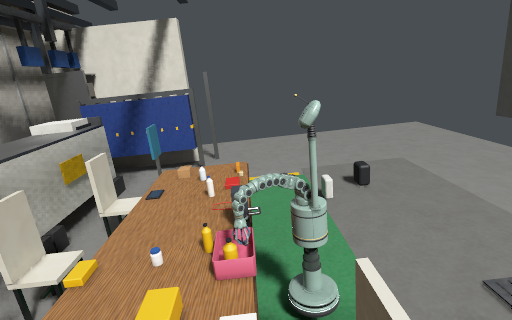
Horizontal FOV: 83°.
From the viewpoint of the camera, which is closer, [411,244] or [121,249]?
[121,249]

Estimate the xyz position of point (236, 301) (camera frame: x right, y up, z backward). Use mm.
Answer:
(-124, -898, -1852)

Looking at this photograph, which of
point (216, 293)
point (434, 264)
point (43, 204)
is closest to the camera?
point (216, 293)

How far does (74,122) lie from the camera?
539.7cm

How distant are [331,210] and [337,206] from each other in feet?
0.55

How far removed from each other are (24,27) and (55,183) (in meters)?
3.94

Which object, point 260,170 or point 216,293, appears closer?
point 216,293

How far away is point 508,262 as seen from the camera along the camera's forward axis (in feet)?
9.89

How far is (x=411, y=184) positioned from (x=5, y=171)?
5.94m

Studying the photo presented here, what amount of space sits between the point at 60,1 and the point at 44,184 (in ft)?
19.30

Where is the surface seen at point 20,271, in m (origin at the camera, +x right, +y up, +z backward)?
(-2.260, -1.070, -2.800)

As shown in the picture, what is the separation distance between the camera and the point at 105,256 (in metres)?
2.50

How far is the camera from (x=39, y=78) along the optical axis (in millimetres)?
6979

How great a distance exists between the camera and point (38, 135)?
5.24 m

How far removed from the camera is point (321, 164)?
665.4 cm

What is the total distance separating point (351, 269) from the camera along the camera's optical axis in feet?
10.34

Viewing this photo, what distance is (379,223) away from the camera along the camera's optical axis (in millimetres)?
3988

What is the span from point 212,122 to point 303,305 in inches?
232.20

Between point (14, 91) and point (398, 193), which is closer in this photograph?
point (398, 193)

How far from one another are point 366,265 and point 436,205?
367.8 cm

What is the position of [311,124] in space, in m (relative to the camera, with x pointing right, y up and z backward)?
(0.381, 0.244, -2.006)

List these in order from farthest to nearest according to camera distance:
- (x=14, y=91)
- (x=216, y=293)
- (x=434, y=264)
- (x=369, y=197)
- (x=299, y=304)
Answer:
(x=14, y=91) > (x=369, y=197) > (x=434, y=264) > (x=299, y=304) > (x=216, y=293)

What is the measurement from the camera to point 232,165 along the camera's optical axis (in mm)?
4678
